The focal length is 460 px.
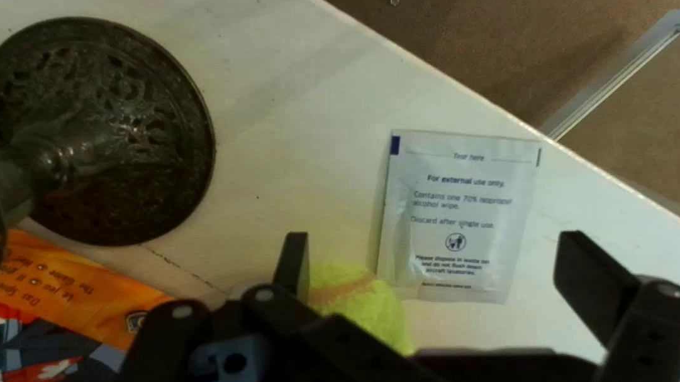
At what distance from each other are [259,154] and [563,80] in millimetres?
1242

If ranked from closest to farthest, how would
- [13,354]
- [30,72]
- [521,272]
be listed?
[13,354] → [30,72] → [521,272]

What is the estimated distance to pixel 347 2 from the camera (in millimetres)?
1155

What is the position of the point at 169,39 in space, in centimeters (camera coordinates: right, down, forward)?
(-6.5, -5.8, 17.7)

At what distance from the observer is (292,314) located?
10.8 cm

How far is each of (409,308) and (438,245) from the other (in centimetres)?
3.5

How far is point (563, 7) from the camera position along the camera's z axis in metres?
1.16

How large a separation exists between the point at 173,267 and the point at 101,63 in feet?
0.29

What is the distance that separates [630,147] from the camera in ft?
3.66

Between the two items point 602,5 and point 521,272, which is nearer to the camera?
point 521,272

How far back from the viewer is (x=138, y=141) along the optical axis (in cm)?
17.7

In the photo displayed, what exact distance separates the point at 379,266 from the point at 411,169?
0.155ft

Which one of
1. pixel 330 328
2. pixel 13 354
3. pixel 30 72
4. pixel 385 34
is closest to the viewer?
pixel 330 328

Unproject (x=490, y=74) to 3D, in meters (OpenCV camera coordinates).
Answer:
(0.399, -0.310, 1.215)

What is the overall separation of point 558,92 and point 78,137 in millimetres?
1295

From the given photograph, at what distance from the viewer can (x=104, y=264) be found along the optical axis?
20.5cm

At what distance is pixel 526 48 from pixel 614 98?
0.835 ft

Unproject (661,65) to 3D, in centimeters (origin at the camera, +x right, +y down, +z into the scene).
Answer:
(73.3, -28.8, 103.7)

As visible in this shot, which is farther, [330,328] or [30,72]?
[30,72]

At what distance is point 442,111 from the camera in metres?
0.19

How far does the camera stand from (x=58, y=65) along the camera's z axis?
6.74 inches

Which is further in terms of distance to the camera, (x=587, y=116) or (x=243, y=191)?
(x=587, y=116)

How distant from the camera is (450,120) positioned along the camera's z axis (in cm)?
18.8
